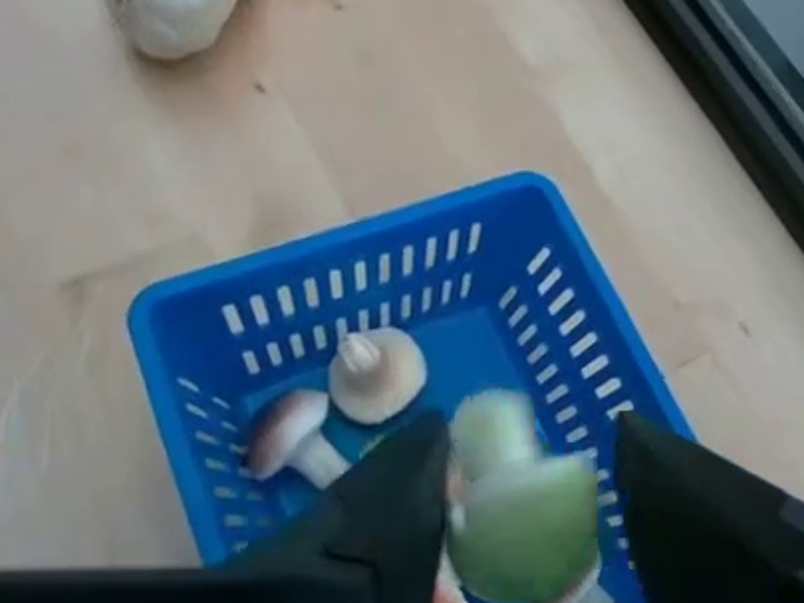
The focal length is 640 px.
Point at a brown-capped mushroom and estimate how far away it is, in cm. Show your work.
Pixel: (286, 441)
Opposite edges: (297, 470), (307, 391)
Apparent size = sqrt((307 - 297)^2 + (470 - 391)^2) = 80 px
Real size: about 2.2 cm
Depth = focal length * real size / apparent size = 640 * 2.2 / 80 = 17.6 cm
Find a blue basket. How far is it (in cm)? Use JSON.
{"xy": [467, 270], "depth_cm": 19.8}
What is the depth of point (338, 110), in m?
0.24
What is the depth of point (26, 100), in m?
0.22
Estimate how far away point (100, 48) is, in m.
0.23
